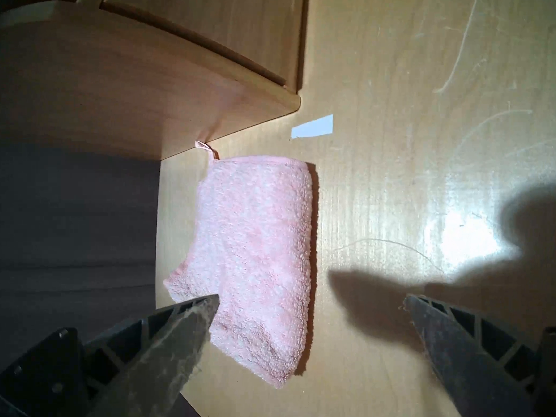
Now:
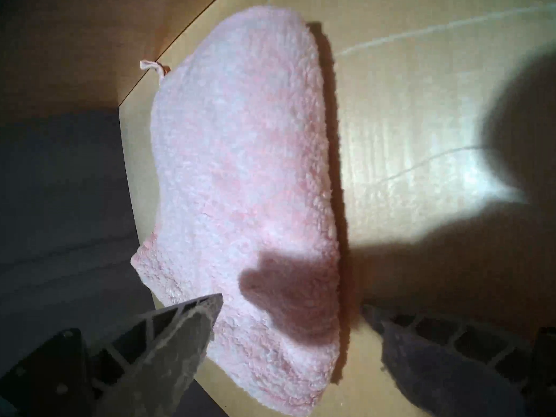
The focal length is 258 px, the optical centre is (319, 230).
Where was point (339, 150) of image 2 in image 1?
[317, 231]
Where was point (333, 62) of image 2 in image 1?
[319, 187]
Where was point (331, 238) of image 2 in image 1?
[307, 276]
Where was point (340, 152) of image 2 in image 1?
[317, 232]
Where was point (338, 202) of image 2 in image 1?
[313, 257]
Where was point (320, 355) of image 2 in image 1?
[293, 344]
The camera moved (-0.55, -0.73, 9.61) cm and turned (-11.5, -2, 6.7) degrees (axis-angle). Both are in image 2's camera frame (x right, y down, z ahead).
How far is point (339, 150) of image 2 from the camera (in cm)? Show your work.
Same point in image 1: (317, 231)
Lens distortion: small
Corrected for the turn = (317, 231) rotated by (11.5, 2, -6.7) degrees = (323, 178)
Shift in y = 178 - 150 = 28 px
Pixels from centre = 178 - 230 = -52 px
Depth = (focal length · move down - pixels from centre · move ahead) / shift = (258 · (-0.73) - (-52) · 9.61) / 28 = (-188.34 - (-499.72)) / 28 = 311.38 / 28 = 11.1 cm
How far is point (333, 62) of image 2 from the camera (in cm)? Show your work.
Same point in image 1: (319, 187)
Lens distortion: too large to triangulate
Estimated depth ≈ 10.2 cm
